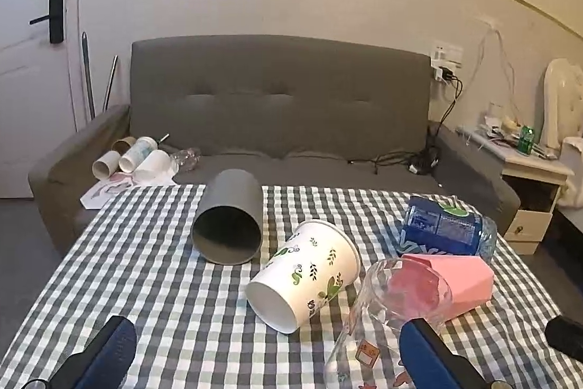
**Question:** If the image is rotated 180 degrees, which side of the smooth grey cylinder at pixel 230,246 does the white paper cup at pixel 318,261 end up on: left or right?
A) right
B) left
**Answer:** B

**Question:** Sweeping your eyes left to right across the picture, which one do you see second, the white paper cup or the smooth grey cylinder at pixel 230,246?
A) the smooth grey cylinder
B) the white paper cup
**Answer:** B

